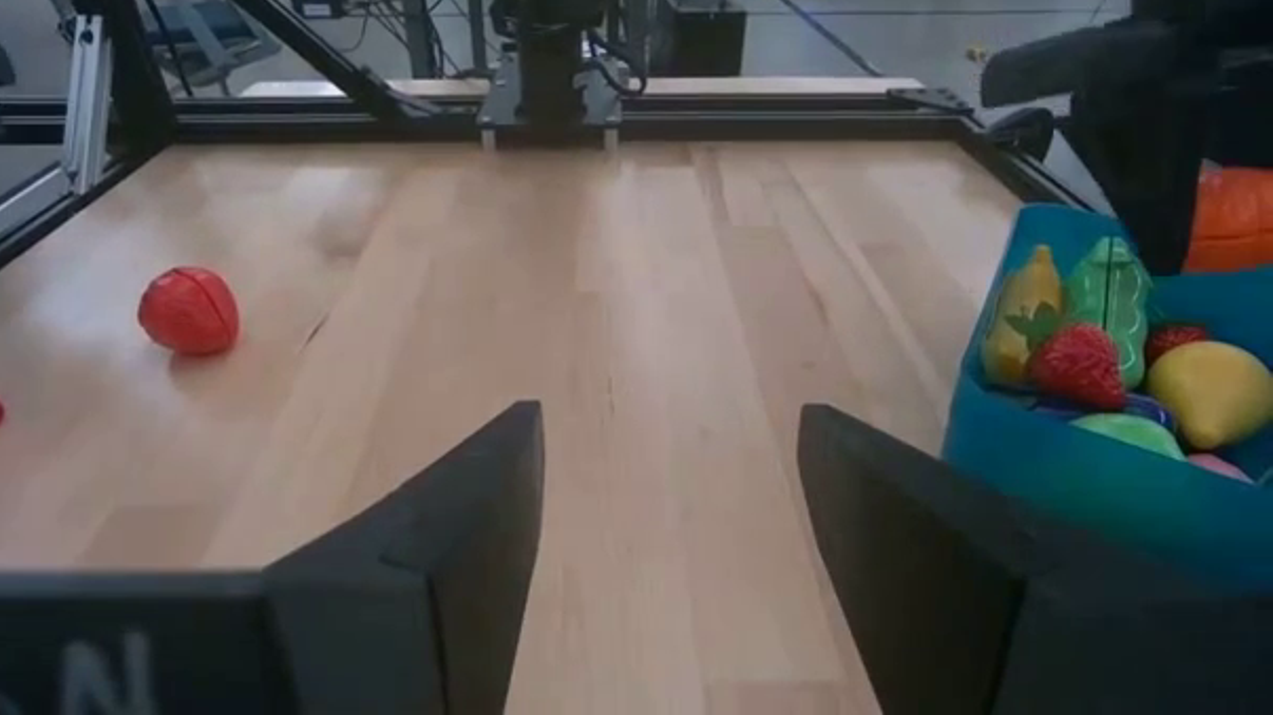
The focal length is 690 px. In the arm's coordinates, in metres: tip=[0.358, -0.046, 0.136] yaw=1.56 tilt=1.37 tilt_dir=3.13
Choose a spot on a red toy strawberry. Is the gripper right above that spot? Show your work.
Red toy strawberry: at (1073, 370)
Where the gripper would land: below the image
Error right in the image ≈ 0.189 m
Error up in the image ≈ 0.148 m
Image right, in the arm's axes = (cos(yaw), sin(yaw)) = (cos(1.56), sin(1.56)) = (0.011, 1.000)
Image up, in the arm's axes = (-sin(yaw), cos(yaw)) = (-1.000, 0.011)
Move = error right · image right + error up · image up = 0.189 · (0.011, 1.000) + 0.148 · (-1.000, 0.011) = (-0.146, 0.191) m
Target = tip + move = (0.358, -0.046) + (-0.146, 0.191) = (0.212, 0.145) m
Length of the move = √((-0.146)² + 0.191²) = 0.240 m
Lined up (within 0.02 m)? 0.240 ≥ 0.02, so no
